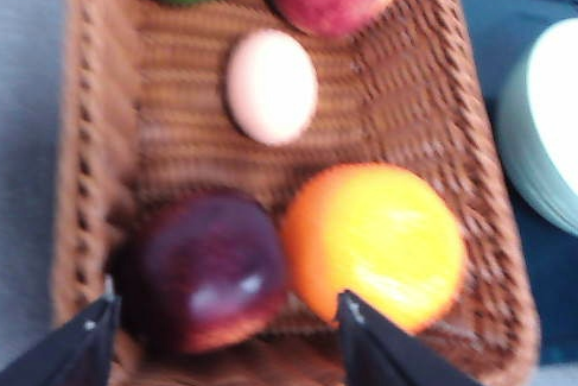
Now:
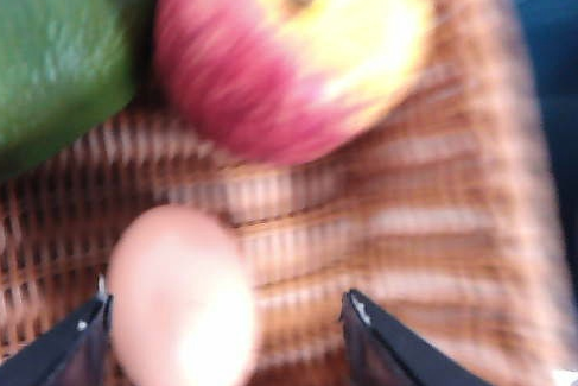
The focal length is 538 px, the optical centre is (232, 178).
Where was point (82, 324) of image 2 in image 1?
on the gripper
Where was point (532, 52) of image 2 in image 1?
hidden
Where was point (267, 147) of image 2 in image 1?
out of view
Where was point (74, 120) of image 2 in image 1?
out of view
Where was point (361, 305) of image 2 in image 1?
on the gripper
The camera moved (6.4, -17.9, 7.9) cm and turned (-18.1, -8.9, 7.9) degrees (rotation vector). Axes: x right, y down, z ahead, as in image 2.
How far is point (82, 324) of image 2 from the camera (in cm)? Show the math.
In image 1: it moves with the camera, so can't triangulate
Depth ≈ 10.8 cm
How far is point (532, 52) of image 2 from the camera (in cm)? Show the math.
In image 1: hidden, so can't triangulate
Depth ≈ 21.5 cm
